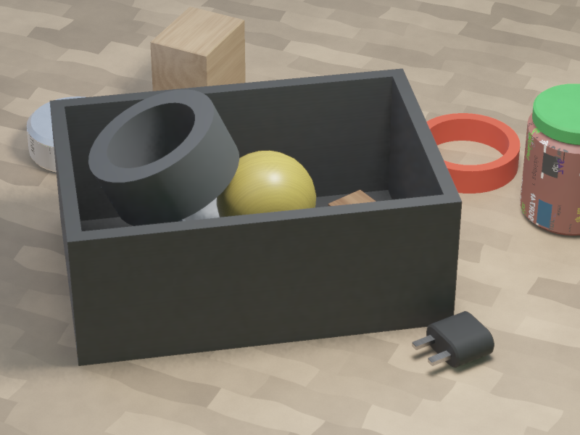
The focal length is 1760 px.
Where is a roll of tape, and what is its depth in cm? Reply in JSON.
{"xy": [172, 174], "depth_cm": 132.8}
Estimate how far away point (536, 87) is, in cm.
170.6
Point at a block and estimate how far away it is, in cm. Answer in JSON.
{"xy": [199, 51], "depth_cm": 159.7}
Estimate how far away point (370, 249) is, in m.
1.353
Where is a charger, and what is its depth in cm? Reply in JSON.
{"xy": [457, 340], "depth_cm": 135.9}
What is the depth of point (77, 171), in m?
1.491
